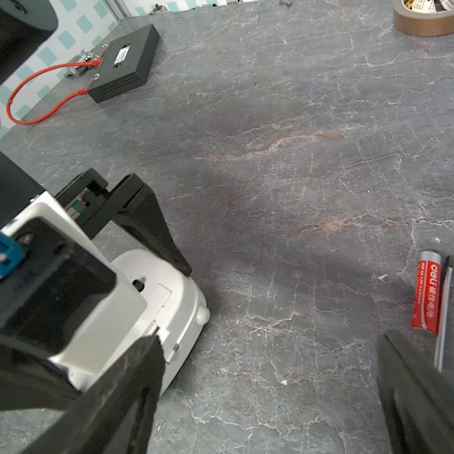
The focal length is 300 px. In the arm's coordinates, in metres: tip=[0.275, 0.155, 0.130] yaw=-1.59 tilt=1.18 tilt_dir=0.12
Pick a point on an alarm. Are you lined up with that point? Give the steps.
Alarm: pixel (167, 299)
Where the gripper would land if it went straight down: (330, 405)
Gap right in the image ≈ -0.106 m
Gap up in the image ≈ 0.058 m
Image right, in the arm's axes = (cos(yaw), sin(yaw)) = (cos(-1.59), sin(-1.59)) = (-0.019, -1.000)
Image up, in the arm's axes = (-sin(yaw), cos(yaw)) = (1.000, -0.019)
Move = gap right × image right + gap up × image up = -0.106 × (-0.019, -1.000) + 0.058 × (1.000, -0.019) = (0.060, 0.105) m
New position = tip + move = (0.275, 0.155) + (0.060, 0.105) = (0.335, 0.260) m
Length of the move = √(0.060² + 0.105²) = 0.121 m
Lined up (within 0.02 m)? 0.121 ≥ 0.02, so no
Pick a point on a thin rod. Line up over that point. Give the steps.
Thin rod: pixel (444, 313)
Where the gripper would land if it went straight down: (330, 405)
Gap right in the image ≈ 0.078 m
Gap up in the image ≈ 0.043 m
Image right, in the arm's axes = (cos(yaw), sin(yaw)) = (cos(-1.59), sin(-1.59)) = (-0.019, -1.000)
Image up, in the arm's axes = (-sin(yaw), cos(yaw)) = (1.000, -0.019)
Move = gap right × image right + gap up × image up = 0.078 × (-0.019, -1.000) + 0.043 × (1.000, -0.019) = (0.042, -0.079) m
New position = tip + move = (0.275, 0.155) + (0.042, -0.079) = (0.317, 0.076) m
Length of the move = √(0.042² + (-0.079)²) = 0.089 m
Lined up to begin with (within 0.02 m)? 0.089 ≥ 0.02, so no
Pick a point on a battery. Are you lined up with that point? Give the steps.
Battery: pixel (427, 293)
Where the gripper would land if it went straight down: (330, 405)
Gap right in the image ≈ 0.070 m
Gap up in the image ≈ 0.052 m
Image right, in the arm's axes = (cos(yaw), sin(yaw)) = (cos(-1.59), sin(-1.59)) = (-0.019, -1.000)
Image up, in the arm's axes = (-sin(yaw), cos(yaw)) = (1.000, -0.019)
Move = gap right × image right + gap up × image up = 0.070 × (-0.019, -1.000) + 0.052 × (1.000, -0.019) = (0.051, -0.071) m
New position = tip + move = (0.275, 0.155) + (0.051, -0.071) = (0.326, 0.084) m
Length of the move = √(0.051² + (-0.071)²) = 0.087 m
Lined up (within 0.02 m)? 0.087 ≥ 0.02, so no
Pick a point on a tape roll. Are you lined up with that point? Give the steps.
Tape roll: pixel (440, 0)
Where the gripper would land if it went straight down: (330, 405)
Gap right in the image ≈ 0.179 m
Gap up in the image ≈ 0.363 m
Image right, in the arm's axes = (cos(yaw), sin(yaw)) = (cos(-1.59), sin(-1.59)) = (-0.019, -1.000)
Image up, in the arm's axes = (-sin(yaw), cos(yaw)) = (1.000, -0.019)
Move = gap right × image right + gap up × image up = 0.179 × (-0.019, -1.000) + 0.363 × (1.000, -0.019) = (0.360, -0.186) m
New position = tip + move = (0.275, 0.155) + (0.360, -0.186) = (0.635, -0.031) m
Length of the move = √(0.360² + (-0.186)²) = 0.405 m
Lined up (within 0.02 m)? 0.405 ≥ 0.02, so no
